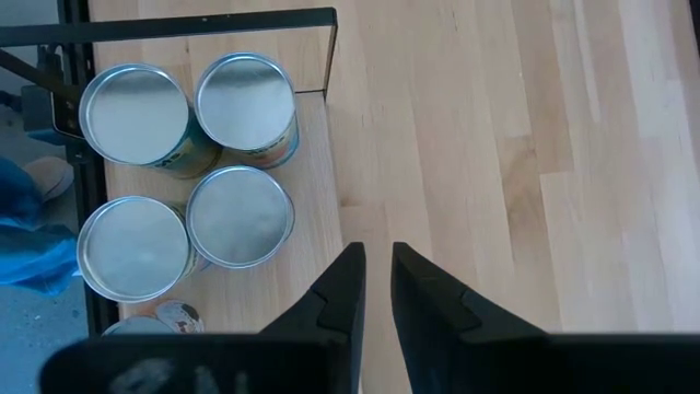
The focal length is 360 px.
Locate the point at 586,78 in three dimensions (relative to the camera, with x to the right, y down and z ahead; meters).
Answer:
(0.286, -0.143, 0.426)

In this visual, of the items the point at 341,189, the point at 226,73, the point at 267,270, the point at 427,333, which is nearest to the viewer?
the point at 427,333

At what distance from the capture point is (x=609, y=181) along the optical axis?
42.3 cm

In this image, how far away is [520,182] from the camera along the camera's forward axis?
41.1cm

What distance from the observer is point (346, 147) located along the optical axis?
39.1cm

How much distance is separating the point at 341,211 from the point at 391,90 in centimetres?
14.7

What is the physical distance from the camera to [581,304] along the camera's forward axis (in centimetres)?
41.2

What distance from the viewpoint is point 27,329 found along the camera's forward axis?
1051 mm

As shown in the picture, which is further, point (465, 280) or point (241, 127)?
point (465, 280)

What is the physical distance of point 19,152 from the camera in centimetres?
106.8

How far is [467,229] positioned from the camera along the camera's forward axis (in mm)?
401

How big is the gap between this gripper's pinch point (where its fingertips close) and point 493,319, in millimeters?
50

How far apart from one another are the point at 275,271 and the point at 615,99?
447mm

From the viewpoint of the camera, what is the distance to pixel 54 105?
31.0 centimetres

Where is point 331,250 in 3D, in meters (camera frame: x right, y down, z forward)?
(-0.018, 0.051, 0.340)

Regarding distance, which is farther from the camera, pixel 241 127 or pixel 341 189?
pixel 341 189

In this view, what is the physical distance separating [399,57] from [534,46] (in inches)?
6.53

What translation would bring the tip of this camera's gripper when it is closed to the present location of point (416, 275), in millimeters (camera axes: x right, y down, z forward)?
(5, 0, -24)

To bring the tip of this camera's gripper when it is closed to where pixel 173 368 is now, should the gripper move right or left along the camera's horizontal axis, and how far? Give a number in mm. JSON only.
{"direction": "left", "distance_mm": 28}

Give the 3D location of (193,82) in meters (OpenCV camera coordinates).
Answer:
(-0.168, -0.121, 0.376)

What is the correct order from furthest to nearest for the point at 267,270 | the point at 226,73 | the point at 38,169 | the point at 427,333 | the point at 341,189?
the point at 38,169
the point at 341,189
the point at 267,270
the point at 226,73
the point at 427,333

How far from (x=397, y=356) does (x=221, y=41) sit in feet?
1.285

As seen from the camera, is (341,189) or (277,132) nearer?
(277,132)

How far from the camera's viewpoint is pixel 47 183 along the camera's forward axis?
1050 millimetres

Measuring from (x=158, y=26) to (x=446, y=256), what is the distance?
336 millimetres

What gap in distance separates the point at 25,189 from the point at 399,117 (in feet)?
3.810

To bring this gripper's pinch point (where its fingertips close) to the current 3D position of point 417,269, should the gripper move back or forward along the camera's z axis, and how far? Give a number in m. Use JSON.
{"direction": "back", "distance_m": 0.022}
